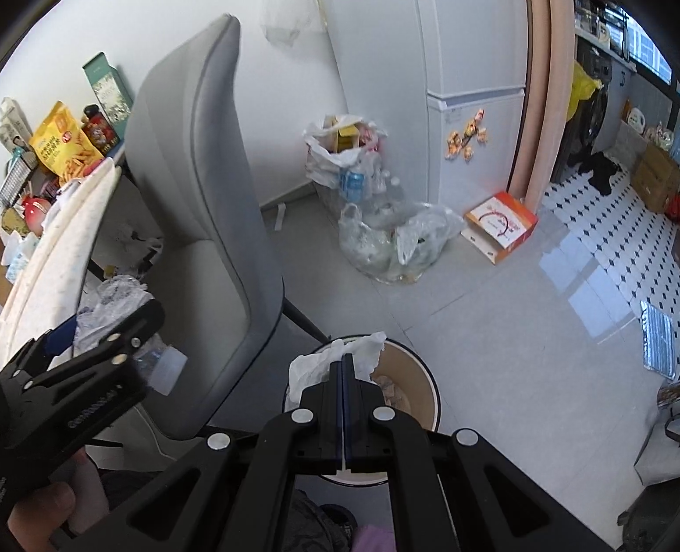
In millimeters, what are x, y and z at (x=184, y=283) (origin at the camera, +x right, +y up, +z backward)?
(-356, -12, -545)

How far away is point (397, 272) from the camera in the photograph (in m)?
0.881

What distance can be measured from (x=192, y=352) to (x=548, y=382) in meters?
1.000

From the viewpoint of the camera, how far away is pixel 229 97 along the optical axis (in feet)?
0.810

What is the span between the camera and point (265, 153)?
1.042 meters

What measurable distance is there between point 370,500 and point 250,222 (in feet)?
2.560

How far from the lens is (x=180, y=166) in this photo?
45.7 cm

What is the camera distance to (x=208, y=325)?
0.470 metres

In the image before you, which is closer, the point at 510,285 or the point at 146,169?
the point at 146,169

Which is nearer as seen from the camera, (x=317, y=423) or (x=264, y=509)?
(x=264, y=509)

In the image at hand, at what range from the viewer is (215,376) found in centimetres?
41.4

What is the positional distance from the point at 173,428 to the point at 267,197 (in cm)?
106.9

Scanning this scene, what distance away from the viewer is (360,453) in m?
0.065

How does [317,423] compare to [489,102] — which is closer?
[317,423]

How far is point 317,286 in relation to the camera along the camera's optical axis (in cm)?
99.1

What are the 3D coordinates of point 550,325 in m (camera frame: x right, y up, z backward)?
(0.743, -0.161, -0.727)

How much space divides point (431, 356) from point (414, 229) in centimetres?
38.7
